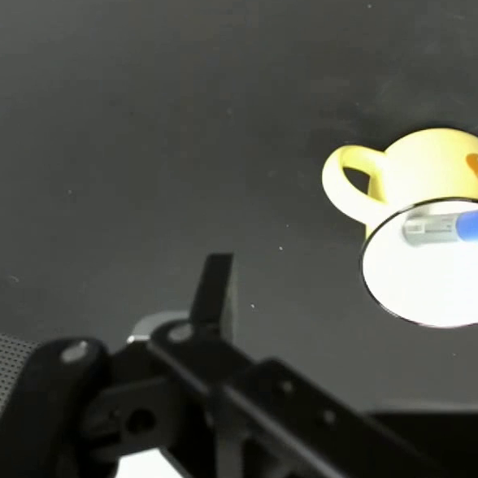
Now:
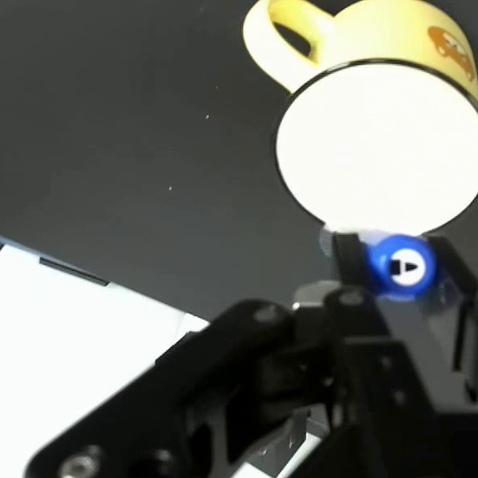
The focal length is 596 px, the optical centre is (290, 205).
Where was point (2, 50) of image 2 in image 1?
[110, 209]
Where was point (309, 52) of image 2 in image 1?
[369, 182]
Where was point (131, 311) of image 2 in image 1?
hidden
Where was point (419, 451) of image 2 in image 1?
on the gripper
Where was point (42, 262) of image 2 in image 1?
hidden
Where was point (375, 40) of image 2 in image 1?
[428, 177]
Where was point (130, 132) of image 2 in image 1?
hidden
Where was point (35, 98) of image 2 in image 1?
[138, 242]
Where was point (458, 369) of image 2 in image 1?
on the gripper
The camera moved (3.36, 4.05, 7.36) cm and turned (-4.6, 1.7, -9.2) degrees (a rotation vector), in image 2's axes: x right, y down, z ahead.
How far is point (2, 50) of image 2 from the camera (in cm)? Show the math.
Same point in image 1: (110, 209)
Lens distortion: small
Without the rotation = (110, 209) rotated by (4.6, -1.7, 9.2) degrees = (95, 130)
Disparity in x = 95 - 2 = 93 px
Pixels from centre = 95 - 290 = -195 px
Depth = (focal length * move right - pixels from centre * move ahead) / disparity = (596 * 3.36 - (-195) * 7.36) / 93 = (2002.56 - (-1435.2)) / 93 = 3437.76 / 93 = 37.0 cm
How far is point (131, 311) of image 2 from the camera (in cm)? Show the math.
Same point in image 1: hidden, so can't triangulate
Estimated depth ≈ 94.6 cm
